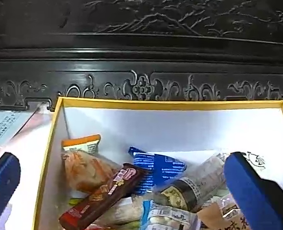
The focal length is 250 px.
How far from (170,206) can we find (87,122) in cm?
15.4

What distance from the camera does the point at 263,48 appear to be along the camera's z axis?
38.2cm

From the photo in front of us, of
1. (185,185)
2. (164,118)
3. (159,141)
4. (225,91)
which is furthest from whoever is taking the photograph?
(225,91)

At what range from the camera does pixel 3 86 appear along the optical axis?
35.0 cm

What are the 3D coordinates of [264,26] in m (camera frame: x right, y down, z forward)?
(0.204, -0.135, 0.353)

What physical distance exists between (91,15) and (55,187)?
0.741ft

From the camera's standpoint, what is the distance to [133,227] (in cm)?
26.5

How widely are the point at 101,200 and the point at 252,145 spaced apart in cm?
26.1

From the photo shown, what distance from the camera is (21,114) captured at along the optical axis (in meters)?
0.417

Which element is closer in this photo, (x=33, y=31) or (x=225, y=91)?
(x=33, y=31)

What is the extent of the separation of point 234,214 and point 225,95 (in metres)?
0.218

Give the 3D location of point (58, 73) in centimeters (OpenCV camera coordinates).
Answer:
(-12.7, -6.1, 36.1)

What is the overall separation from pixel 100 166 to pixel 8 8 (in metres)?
0.251

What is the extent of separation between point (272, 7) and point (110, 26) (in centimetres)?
25.5

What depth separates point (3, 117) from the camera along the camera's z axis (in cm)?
40.4

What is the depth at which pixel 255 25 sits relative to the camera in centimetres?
34.9

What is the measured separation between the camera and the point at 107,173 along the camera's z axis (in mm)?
315

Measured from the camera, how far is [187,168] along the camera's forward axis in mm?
352

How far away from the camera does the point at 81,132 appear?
34.6cm

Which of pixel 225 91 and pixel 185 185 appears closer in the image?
pixel 185 185

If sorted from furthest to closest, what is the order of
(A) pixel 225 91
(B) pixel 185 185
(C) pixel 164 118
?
(A) pixel 225 91 → (C) pixel 164 118 → (B) pixel 185 185

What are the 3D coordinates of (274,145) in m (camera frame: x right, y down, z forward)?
(0.212, 0.054, 0.358)
